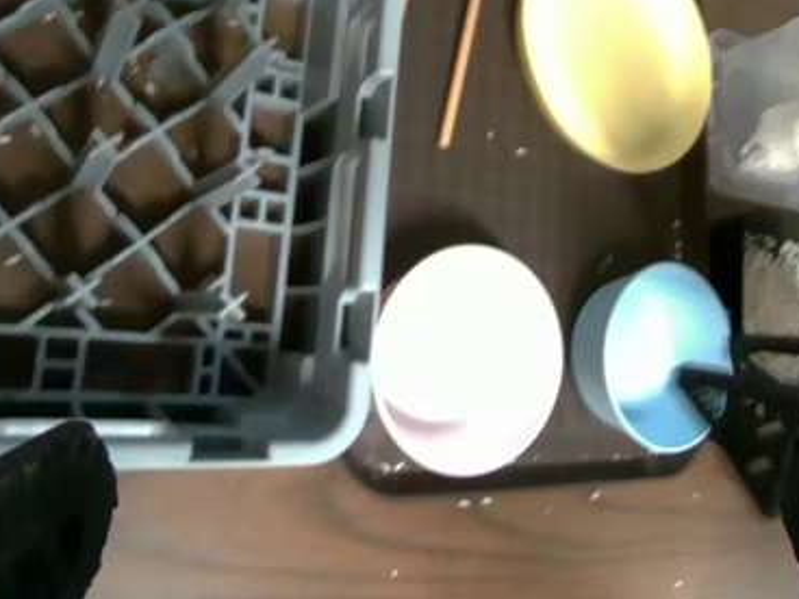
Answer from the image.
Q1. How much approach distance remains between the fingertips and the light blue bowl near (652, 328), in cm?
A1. 32.8

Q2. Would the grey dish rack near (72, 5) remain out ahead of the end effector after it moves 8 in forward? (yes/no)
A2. Yes.

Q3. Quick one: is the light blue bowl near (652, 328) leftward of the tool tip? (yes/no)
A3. No.

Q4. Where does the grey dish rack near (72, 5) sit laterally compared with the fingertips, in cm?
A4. left: 17.1

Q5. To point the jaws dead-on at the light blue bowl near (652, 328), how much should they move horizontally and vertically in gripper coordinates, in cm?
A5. right: 14.7, down: 21.3

